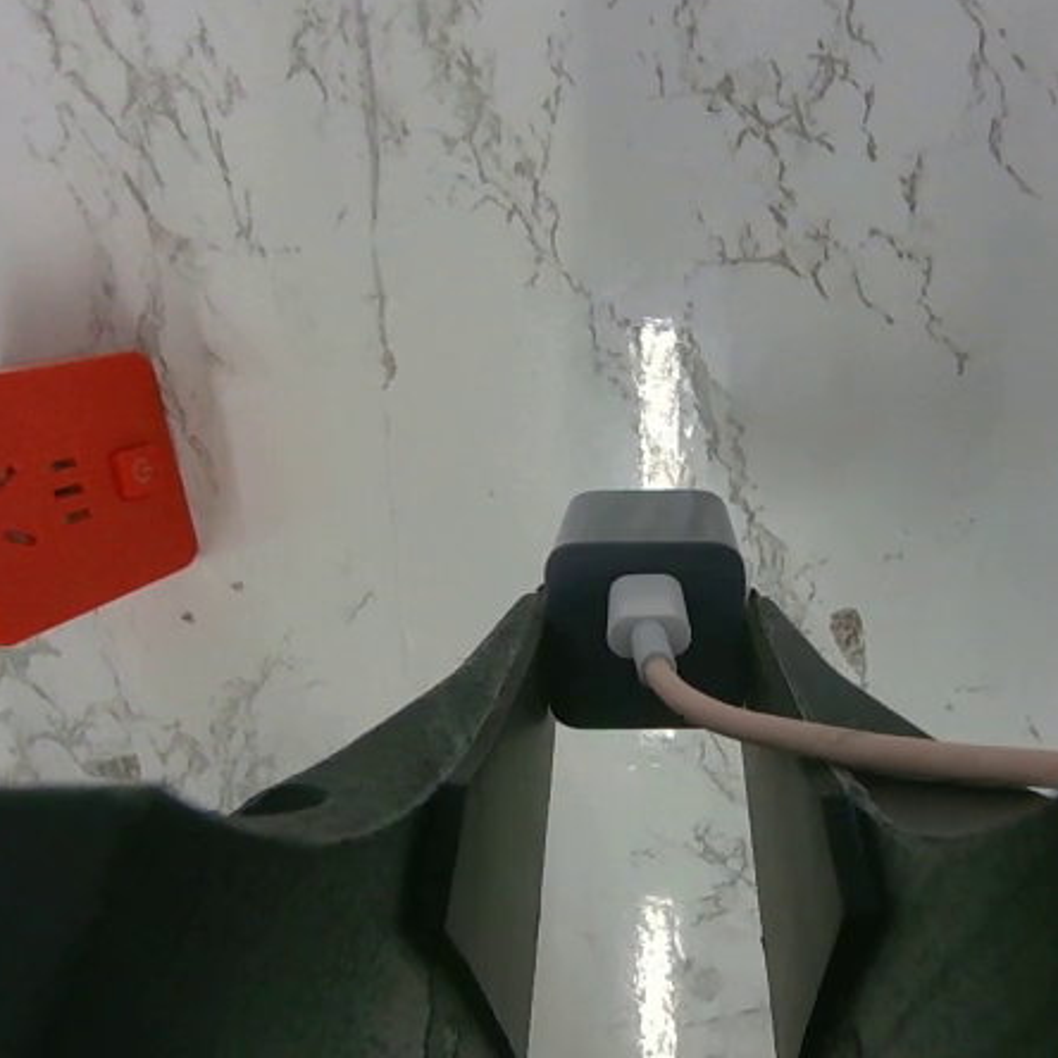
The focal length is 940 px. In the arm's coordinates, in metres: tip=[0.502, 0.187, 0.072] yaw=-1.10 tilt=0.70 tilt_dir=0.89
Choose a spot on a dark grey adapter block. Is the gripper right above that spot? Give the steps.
Dark grey adapter block: at (613, 532)
Going straight down, the gripper lands at: (648, 618)
Offset right in the image ≈ -0.003 m
Offset up in the image ≈ 0.015 m
Image right, in the arm's axes = (cos(yaw), sin(yaw)) = (cos(-1.10), sin(-1.10)) = (0.454, -0.891)
Image up, in the arm's axes = (-sin(yaw), cos(yaw)) = (0.891, 0.454)
Move = offset right × image right + offset up × image up = -0.003 × (0.454, -0.891) + 0.015 × (0.891, 0.454) = (0.012, 0.009) m
Target = tip + move = (0.502, 0.187) + (0.012, 0.009) = (0.514, 0.196) m
Length of the move = √(0.012² + 0.009²) = 0.015 m
Lined up (within 0.02 m)? 0.015 < 0.02, so yes
